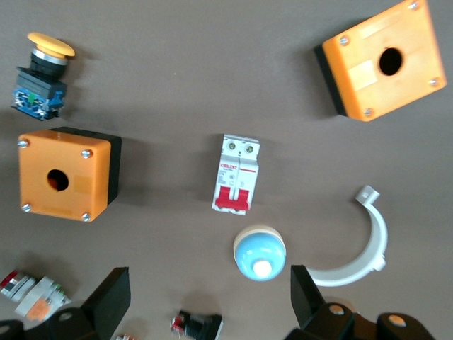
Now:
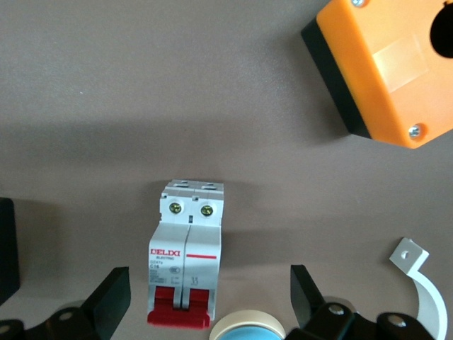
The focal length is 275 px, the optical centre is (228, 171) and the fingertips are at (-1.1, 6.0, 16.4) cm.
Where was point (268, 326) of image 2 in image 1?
[275, 235]
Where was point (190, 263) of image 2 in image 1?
[241, 174]
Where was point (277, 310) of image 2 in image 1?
[280, 228]
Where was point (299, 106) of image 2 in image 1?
[308, 94]
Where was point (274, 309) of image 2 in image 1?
[279, 227]
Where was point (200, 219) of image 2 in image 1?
[245, 154]
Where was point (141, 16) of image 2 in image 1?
[217, 30]
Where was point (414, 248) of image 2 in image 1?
[371, 191]
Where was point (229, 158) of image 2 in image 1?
[262, 123]
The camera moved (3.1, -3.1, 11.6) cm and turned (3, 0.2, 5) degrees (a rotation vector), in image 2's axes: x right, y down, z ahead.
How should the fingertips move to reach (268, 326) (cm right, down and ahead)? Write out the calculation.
In image 1: (275, 235)
Lens distortion: small
With the camera's turn undone = (275, 235) rotated by (-3, -0.2, -5) degrees = (281, 246)
Disparity in y = 246 − 326 = -80 px
Pixels from centre = 246 − 171 = 75 px
Depth = (focal length × move down − pixels from centre × move ahead) ÷ disparity = (275 × (-3.1) − 75 × 11.6) ÷ (-80) = (-852.5 − 870) ÷ (-80) = -1722.5 ÷ (-80) = 21.5 cm
Right of the camera ≈ 3.2 cm
Down from the camera ≈ 12.3 cm
Offset = (right, down, depth) − fingertips = (3.2, 12.3, 21.5) − (-1.1, 6.0, 16.4) = (4.3, 6.3, 5.1) cm
If I closed now, would that point be between the fingertips? no
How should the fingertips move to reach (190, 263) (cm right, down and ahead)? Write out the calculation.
In image 1: (241, 174)
Lens distortion: small
With the camera's turn undone = (241, 174) rotated by (-3, -0.2, -5) degrees = (241, 187)
Disparity in y = 187 − 263 = -76 px
Pixels from centre = 187 − 171 = 16 px
Depth = (focal length × move down − pixels from centre × move ahead) ÷ disparity = (275 × (-3.1) − 16 × 11.6) ÷ (-76) = (-852.5 − 185.6) ÷ (-76) = -1038.1 ÷ (-76) = 13.7 cm
Right of the camera = (x − centre x) × depth ÷ focal length = (190 − 228) × 13.7 ÷ 275 = -1.9 cm
Down from the camera = (y − centre y) × depth ÷ focal length = (263 − 171) × 13.7 ÷ 275 = 4.6 cm
Offset = (right, down, depth) − fingertips = (-1.9, 4.6, 13.7) − (-1.1, 6.0, 16.4) = (-0.8, -1.4, -2.7) cm
If I closed now, would that point be between the fingertips? maybe
